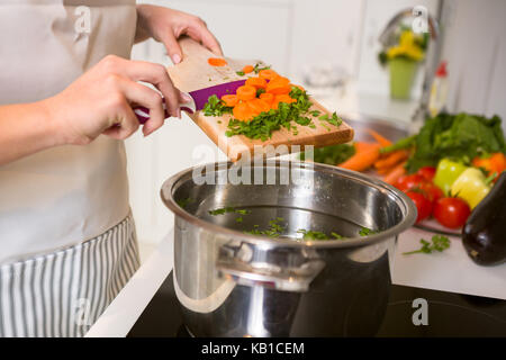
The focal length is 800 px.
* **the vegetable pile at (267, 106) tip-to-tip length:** 6 inches
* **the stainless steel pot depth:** 31 inches
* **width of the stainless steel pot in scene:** 9 inches
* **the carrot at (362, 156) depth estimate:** 56 inches
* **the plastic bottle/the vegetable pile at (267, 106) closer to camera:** the vegetable pile
